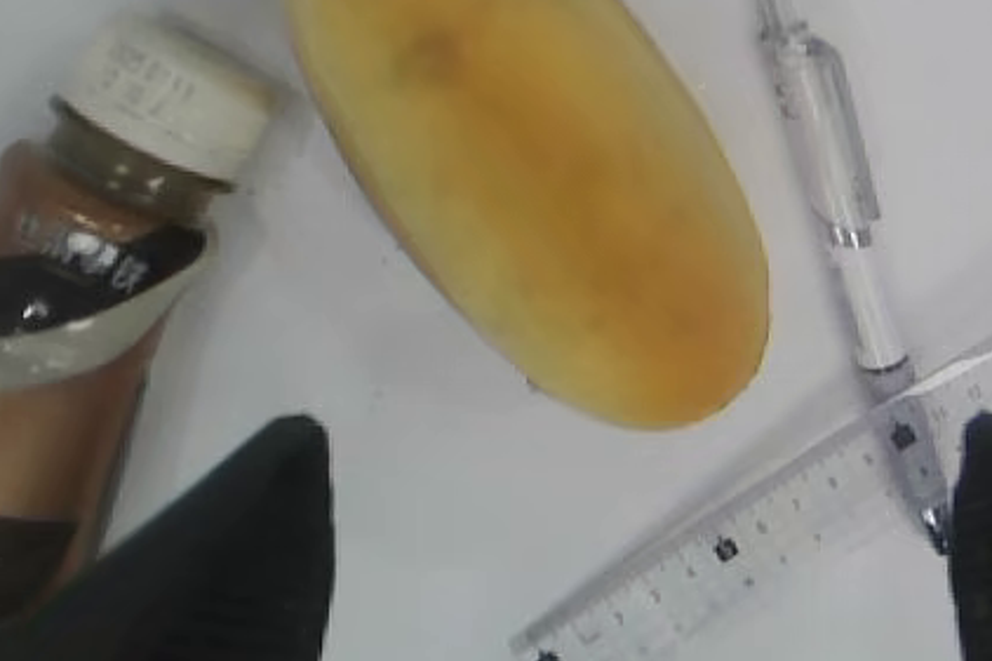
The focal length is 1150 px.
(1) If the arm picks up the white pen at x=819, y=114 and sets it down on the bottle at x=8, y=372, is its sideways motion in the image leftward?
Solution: yes
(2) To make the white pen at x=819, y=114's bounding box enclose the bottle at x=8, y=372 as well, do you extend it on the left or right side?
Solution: left
